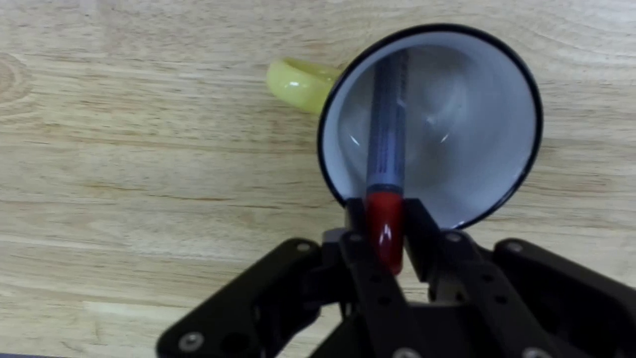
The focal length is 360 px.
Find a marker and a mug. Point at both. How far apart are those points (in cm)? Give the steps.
Marker: at (386, 134), depth ≈ 17.4 cm
Mug: at (497, 159), depth ≈ 17.6 cm
Offset across the image ≈ 5.5 cm
Depth offset = 17.6 - 17.4 = 0.2 cm
Total distance = √(offset across the image² + depth offset²) = √(5.5² + 0.2²) = 5.5 cm
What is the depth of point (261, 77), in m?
0.236
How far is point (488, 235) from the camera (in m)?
0.275
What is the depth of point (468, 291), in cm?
9.3
